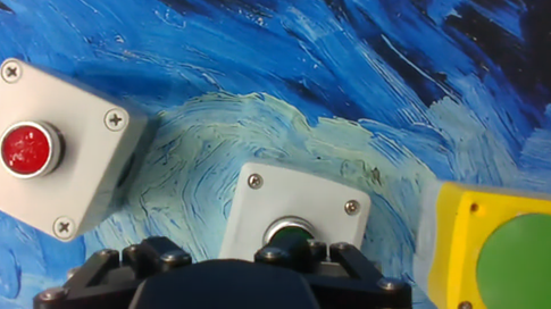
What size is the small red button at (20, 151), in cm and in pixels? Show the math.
True size ~ 2.4 cm
Edges: (2, 158), (49, 142)
Size in pixels = sqrt((49 - 2)**2 + (158 - 142)**2) = 50 px
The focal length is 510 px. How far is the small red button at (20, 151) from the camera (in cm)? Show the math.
Depth = focal length * true size / size in pixels = 510 * 2.4 / 50 = 24.5 cm
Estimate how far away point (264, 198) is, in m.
0.267
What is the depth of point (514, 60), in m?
0.335
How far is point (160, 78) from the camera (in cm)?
34.5
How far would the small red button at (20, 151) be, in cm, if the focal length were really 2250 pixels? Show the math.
Depth = focal length * true size / size in pixels = 2250 * 2.4 / 50 = 108.0 cm
